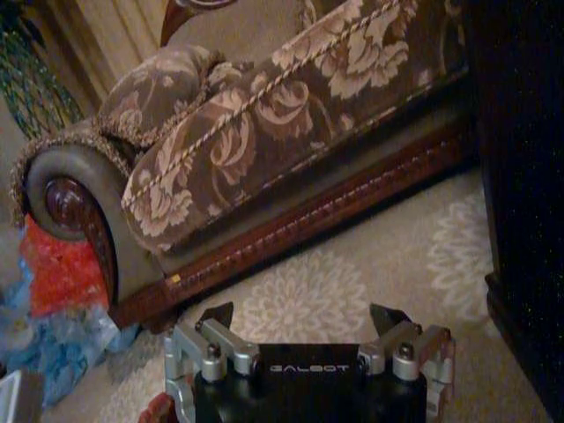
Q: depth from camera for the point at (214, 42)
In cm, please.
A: 154.4 centimeters.
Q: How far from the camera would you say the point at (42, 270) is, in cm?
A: 113.7 centimeters.
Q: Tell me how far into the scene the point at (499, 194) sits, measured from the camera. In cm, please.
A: 43.1 centimeters.
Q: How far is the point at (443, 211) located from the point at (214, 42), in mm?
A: 1306 millimeters.
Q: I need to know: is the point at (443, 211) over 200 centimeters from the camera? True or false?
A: False.
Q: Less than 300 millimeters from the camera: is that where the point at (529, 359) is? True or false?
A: False.
